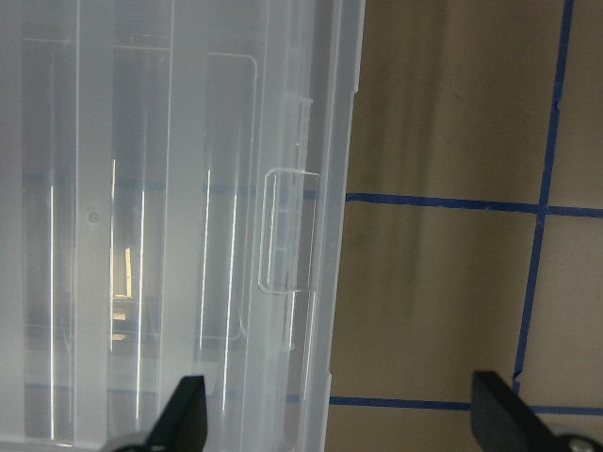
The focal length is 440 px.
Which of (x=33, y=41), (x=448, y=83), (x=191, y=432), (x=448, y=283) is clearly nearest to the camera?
(x=191, y=432)

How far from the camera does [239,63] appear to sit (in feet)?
1.380

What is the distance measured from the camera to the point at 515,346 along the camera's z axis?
0.511 metres

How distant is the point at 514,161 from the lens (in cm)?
48.0

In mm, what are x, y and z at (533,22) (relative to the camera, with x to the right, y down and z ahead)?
(242, -215, 459)

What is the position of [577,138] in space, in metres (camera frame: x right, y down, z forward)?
(0.299, -0.095, 0.478)

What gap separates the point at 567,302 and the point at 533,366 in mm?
85

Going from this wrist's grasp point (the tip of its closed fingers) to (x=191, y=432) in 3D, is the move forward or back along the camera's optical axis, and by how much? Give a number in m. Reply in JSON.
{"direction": "back", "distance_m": 0.032}

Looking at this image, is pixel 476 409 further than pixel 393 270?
No

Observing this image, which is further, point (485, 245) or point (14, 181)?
point (485, 245)

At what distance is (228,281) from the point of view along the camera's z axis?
44.6 cm

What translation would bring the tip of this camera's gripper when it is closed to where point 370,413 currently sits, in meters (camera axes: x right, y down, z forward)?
(0.068, 0.165, 0.359)

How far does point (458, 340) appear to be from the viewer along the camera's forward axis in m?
0.508

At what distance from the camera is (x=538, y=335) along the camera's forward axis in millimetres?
510

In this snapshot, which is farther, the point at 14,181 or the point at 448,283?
the point at 448,283

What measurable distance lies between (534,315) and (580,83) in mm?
262

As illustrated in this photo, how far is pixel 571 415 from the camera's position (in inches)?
20.69

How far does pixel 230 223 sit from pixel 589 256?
0.405 m

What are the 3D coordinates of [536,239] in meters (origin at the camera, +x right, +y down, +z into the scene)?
(0.263, 0.015, 0.493)

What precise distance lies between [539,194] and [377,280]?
20.3 cm

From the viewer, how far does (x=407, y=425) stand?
20.56 inches

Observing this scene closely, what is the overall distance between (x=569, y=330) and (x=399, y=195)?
0.849 feet

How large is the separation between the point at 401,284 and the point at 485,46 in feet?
0.890

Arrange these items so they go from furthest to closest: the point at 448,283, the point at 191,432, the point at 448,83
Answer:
the point at 448,283 → the point at 448,83 → the point at 191,432

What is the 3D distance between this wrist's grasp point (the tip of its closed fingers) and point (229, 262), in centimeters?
29.8

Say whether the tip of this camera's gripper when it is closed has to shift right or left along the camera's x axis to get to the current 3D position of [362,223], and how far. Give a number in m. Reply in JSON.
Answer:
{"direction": "right", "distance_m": 0.053}

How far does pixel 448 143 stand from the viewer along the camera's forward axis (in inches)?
18.72
